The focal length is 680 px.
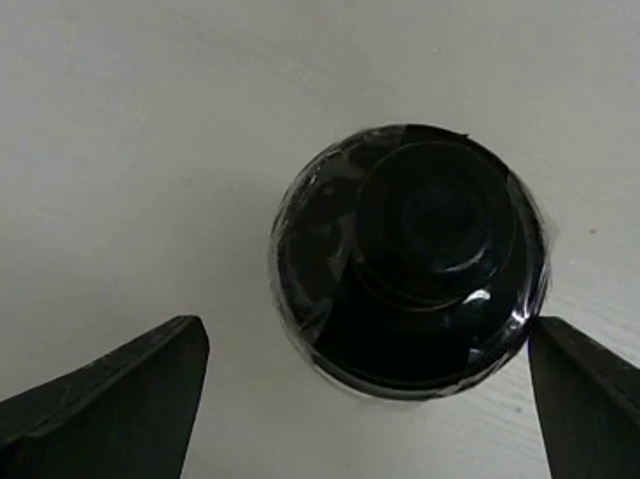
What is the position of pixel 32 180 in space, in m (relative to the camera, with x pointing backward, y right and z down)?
(-0.258, -0.104, -0.021)

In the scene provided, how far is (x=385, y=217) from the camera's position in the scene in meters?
0.111

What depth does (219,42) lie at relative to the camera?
10.42 inches

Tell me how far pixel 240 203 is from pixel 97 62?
7.7cm

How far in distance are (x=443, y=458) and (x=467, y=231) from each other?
0.152 meters

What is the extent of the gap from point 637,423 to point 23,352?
219mm

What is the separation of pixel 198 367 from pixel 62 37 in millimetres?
170

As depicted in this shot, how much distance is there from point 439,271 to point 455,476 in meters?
0.150

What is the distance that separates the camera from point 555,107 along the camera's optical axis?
255mm

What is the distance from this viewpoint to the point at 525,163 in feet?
0.824

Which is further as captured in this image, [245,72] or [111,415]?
[245,72]

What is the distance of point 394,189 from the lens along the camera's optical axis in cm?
11.0

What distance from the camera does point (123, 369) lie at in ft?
0.372

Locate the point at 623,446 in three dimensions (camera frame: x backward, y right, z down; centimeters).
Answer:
(-8.5, 4.0, 2.7)

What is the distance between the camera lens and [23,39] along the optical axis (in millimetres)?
268

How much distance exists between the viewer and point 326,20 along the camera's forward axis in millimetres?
265

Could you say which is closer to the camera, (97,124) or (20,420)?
(20,420)

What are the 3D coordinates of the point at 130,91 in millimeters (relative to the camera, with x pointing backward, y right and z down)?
(-263, -70, -55)

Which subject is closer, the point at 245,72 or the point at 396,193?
the point at 396,193

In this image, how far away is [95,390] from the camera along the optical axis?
0.104 m

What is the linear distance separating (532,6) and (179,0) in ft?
0.449
